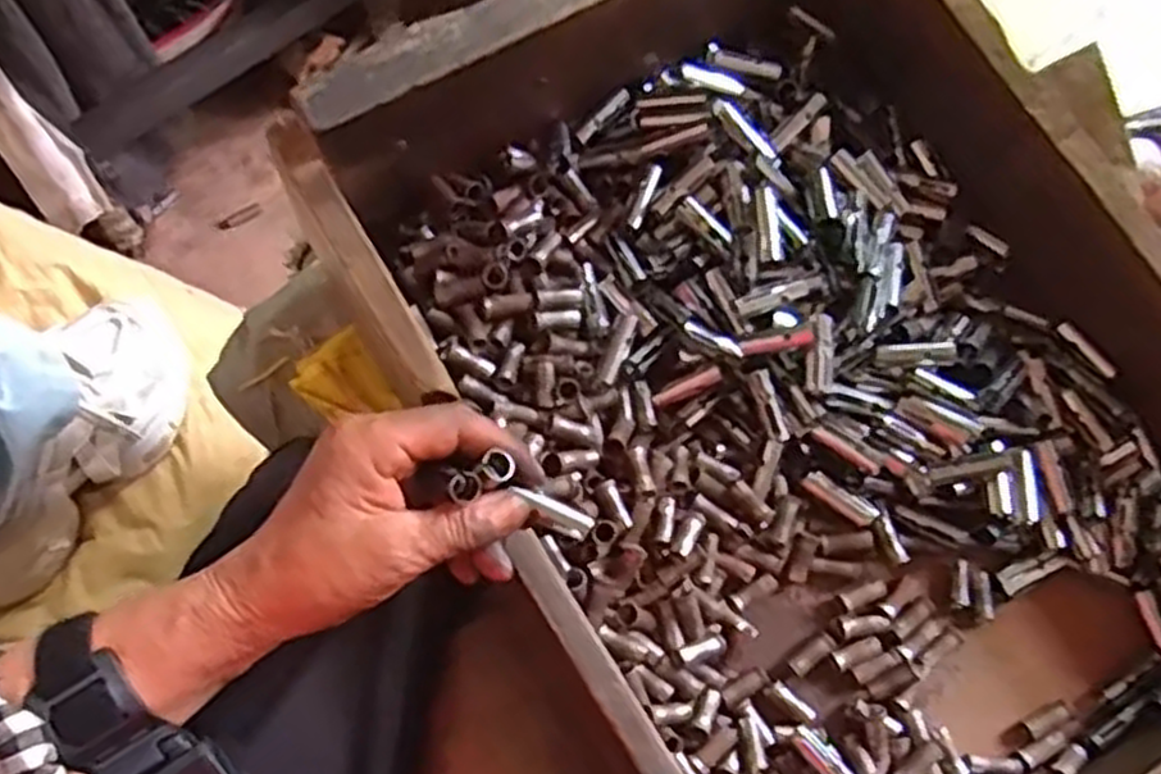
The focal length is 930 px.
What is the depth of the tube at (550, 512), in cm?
38.1
